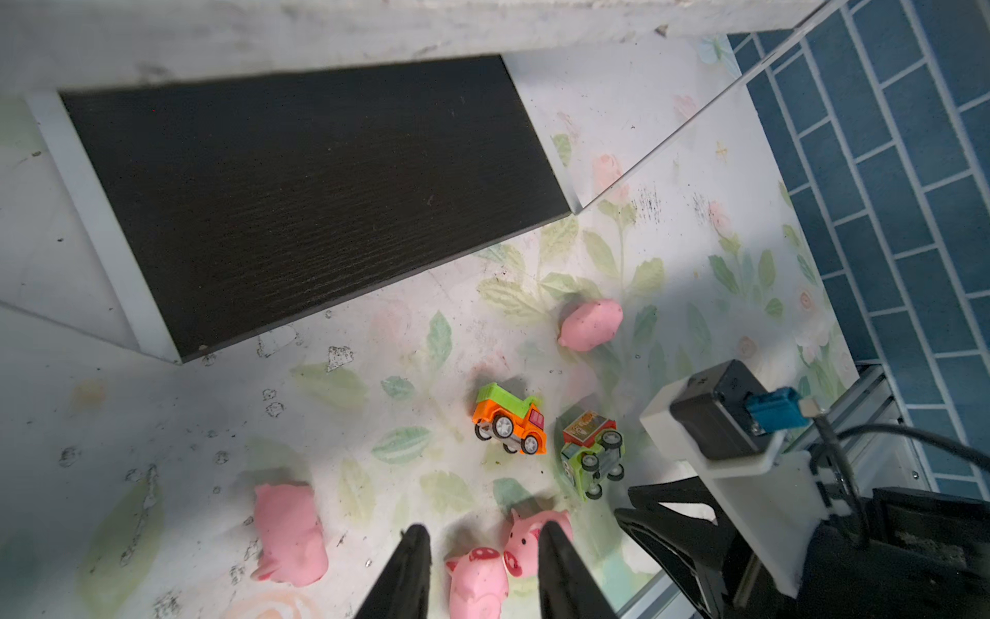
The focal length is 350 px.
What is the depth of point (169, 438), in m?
0.168
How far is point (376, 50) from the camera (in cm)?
6.2
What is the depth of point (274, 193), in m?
0.196
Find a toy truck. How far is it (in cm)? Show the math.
Position in the image: (507, 418)
Endpoints: (476, 408), (544, 433)
Size in the image = √((544 − 476)² + (433 − 408)²) = 72 px
True size ≈ 4.6 cm
Depth = focal length × true size / size in the image = 350 × 4.6 / 72 = 22.4 cm
